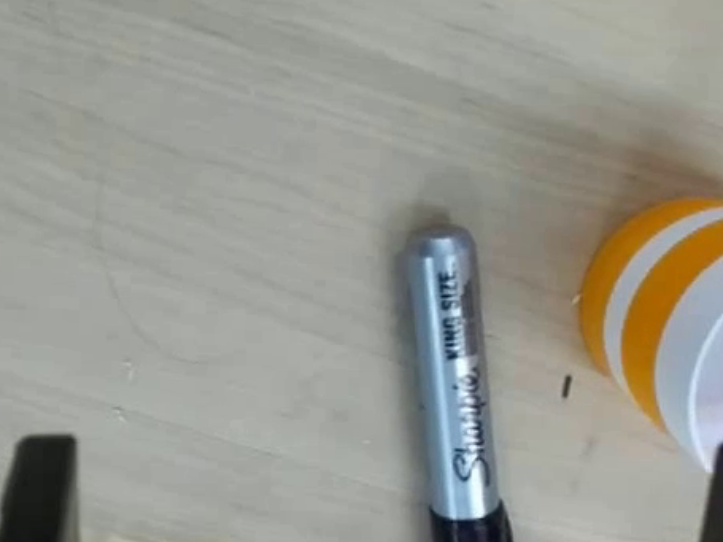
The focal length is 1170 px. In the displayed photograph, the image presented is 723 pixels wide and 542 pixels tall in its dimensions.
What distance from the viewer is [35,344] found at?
13.75 inches

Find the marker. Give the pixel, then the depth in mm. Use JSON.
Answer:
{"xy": [458, 423], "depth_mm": 362}

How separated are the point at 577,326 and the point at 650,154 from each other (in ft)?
0.184

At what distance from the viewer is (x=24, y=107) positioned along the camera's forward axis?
1.093 ft

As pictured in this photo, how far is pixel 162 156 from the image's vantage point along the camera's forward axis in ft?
1.130

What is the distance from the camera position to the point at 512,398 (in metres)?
0.384

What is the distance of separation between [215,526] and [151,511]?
0.022m

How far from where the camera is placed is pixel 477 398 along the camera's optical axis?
0.361 m

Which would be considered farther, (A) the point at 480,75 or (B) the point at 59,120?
(A) the point at 480,75

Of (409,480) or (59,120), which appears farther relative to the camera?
(409,480)

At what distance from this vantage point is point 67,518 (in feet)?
0.420

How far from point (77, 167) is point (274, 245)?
6.4cm

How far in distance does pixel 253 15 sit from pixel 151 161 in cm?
5.1

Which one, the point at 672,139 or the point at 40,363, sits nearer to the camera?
the point at 40,363

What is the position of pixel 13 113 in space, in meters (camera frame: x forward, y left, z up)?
(0.333, 0.101, 0.046)

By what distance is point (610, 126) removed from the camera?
36.9 cm

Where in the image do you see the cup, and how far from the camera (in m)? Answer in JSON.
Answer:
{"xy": [682, 294], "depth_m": 0.319}

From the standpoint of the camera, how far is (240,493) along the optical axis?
0.374m

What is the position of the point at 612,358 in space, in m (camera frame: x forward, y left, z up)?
(0.355, -0.072, -0.026)
